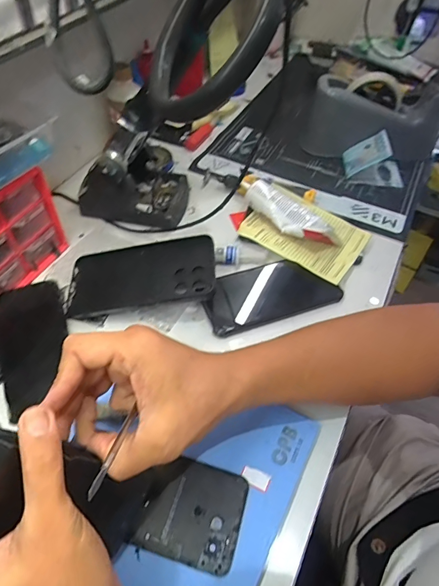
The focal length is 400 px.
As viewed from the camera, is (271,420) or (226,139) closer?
(271,420)

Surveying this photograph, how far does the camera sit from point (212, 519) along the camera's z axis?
323 mm

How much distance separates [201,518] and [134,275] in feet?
0.837

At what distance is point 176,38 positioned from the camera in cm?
35.2

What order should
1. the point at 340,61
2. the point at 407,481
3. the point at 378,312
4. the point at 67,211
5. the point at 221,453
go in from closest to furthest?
the point at 221,453 → the point at 378,312 → the point at 407,481 → the point at 67,211 → the point at 340,61

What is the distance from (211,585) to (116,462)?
0.436 ft

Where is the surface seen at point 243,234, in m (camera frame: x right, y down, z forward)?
(0.032, -0.077, 0.525)

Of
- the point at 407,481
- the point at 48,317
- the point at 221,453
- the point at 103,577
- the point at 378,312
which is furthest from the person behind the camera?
the point at 407,481

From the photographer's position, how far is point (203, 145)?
26.36 inches

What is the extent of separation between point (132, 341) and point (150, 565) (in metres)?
0.180

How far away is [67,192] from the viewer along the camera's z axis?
1.925 ft

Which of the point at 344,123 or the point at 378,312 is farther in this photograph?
the point at 344,123

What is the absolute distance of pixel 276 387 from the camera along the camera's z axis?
0.309 meters

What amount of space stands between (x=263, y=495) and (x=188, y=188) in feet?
1.382

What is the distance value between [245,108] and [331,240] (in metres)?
0.392

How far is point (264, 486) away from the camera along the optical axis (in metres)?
0.345

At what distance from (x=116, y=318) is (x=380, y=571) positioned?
0.398m

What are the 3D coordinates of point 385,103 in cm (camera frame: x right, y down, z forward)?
(26.7, -30.4, 64.4)

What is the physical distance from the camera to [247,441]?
36.9 centimetres

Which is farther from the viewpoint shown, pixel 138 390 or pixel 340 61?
pixel 340 61

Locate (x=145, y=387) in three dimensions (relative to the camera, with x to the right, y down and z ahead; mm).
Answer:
(-49, 63, 266)

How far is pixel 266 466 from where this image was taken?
35.5 cm

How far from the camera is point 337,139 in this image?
69.6 centimetres
